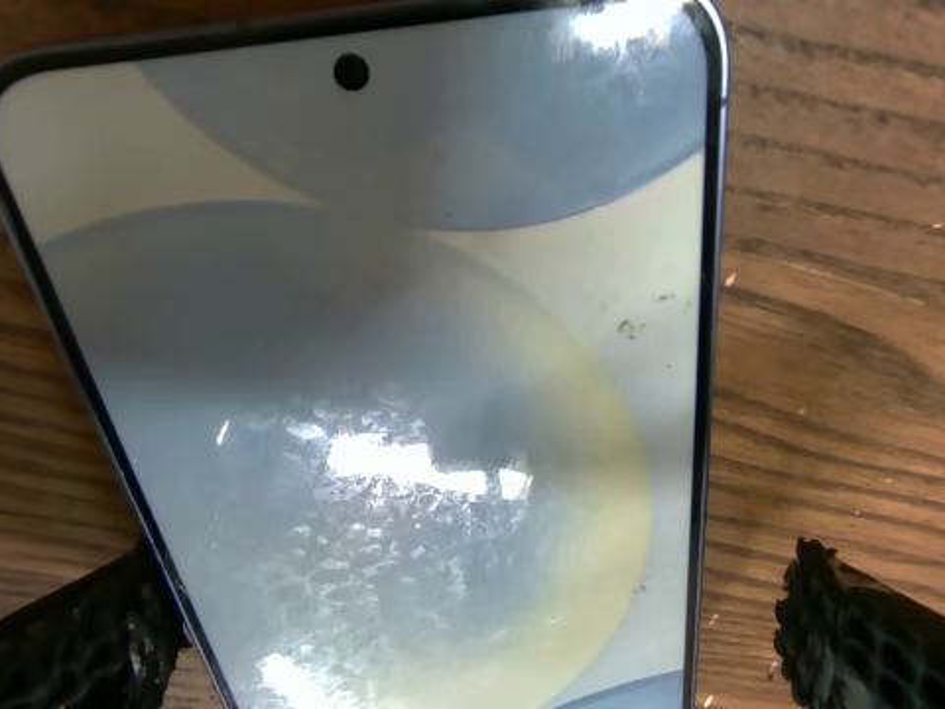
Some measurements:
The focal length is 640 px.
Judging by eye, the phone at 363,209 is 6.9 cm from the camera.
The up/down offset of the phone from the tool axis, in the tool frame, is 5.6 cm up.
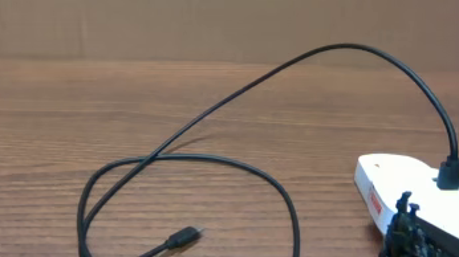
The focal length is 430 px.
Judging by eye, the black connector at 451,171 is 28.8 cm from the camera.
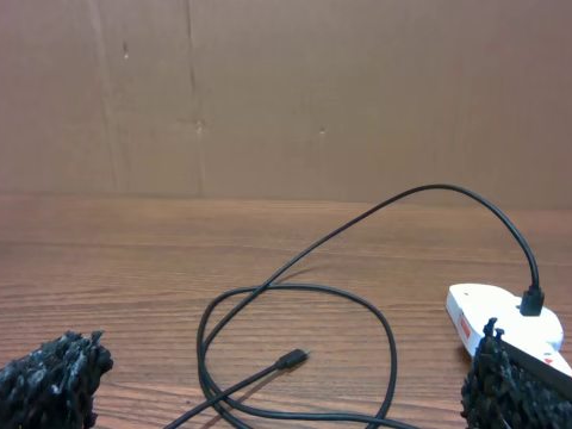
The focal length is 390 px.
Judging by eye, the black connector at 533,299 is 28.8 cm from the camera.
